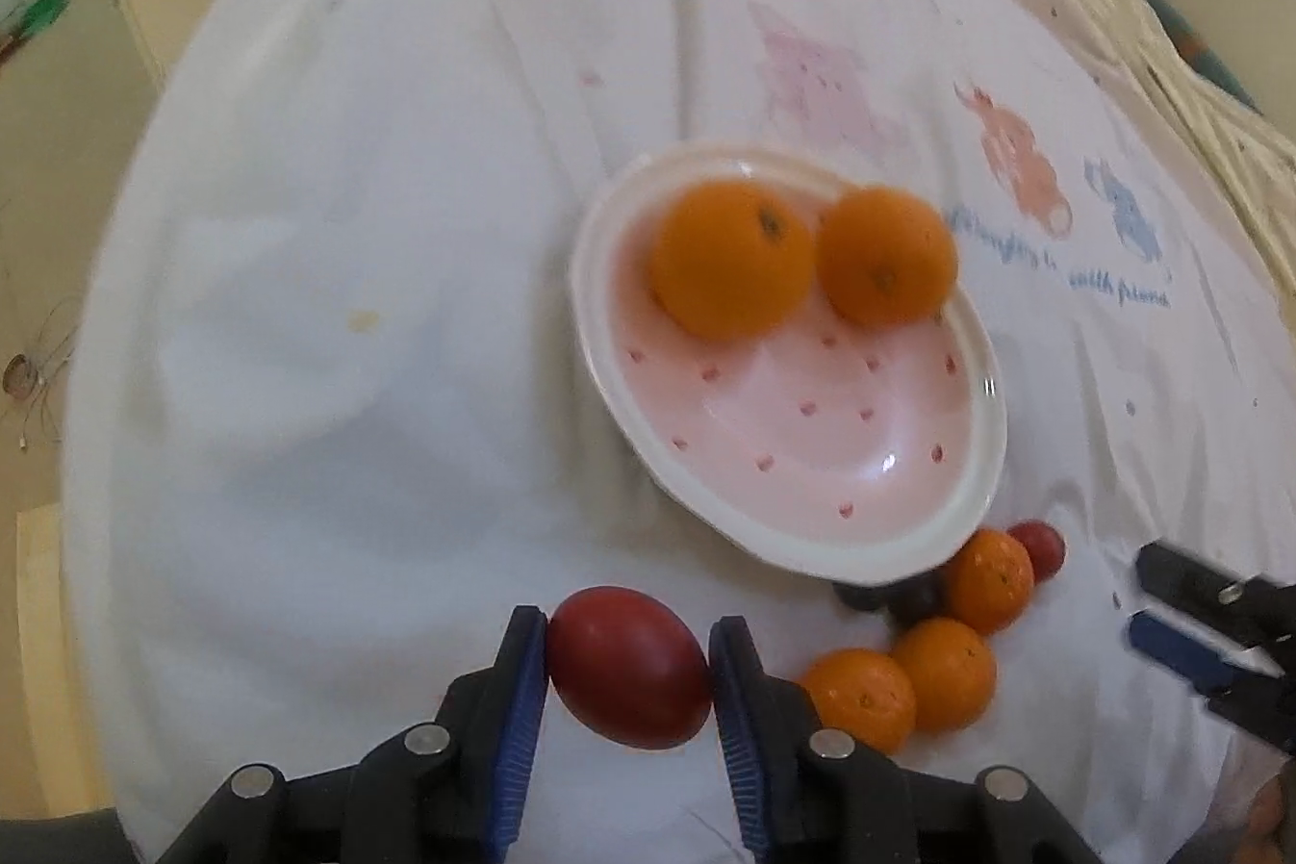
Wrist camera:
> What is the distance between the camera and the dark red oval fruit?
About 10.6 centimetres.
> Is the dark red oval fruit's width bigger than 2 centimetres?
Yes.
> Distance, the dark red oval fruit at x=629, y=668 to the pink dish at x=995, y=442?
About 20.6 centimetres.
